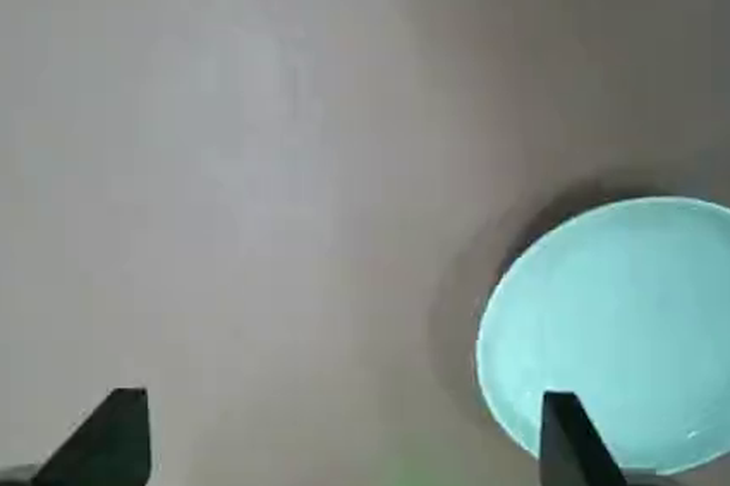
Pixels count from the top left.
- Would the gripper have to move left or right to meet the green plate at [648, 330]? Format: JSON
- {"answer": "right"}
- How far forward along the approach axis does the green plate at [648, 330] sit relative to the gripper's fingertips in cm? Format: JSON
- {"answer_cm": 25.1}
